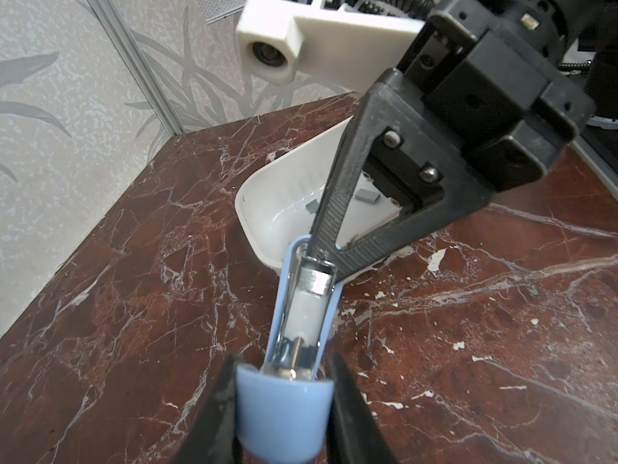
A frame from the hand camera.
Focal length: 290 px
sideways offset of the white tray @ (267, 195) from fingertips:
left 20 mm
finger-to-light blue stapler @ (284, 412) gap:
27 mm
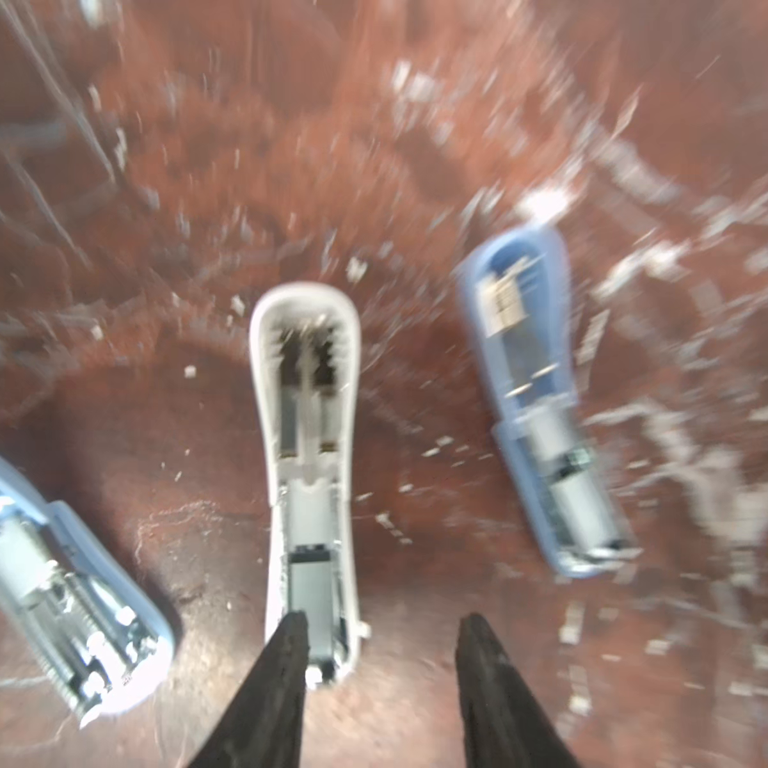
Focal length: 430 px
sideways offset of the white stapler @ (308, 466) from fingertips:
left 19 mm
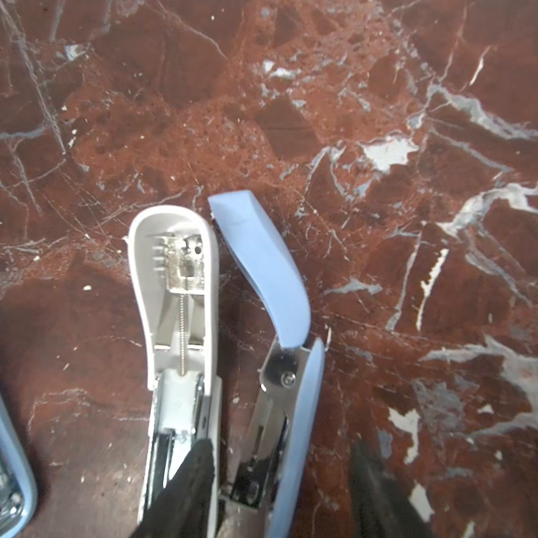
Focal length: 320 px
sideways offset of the opened blue-and-white stapler @ (173, 301) from fingertips:
left 35 mm
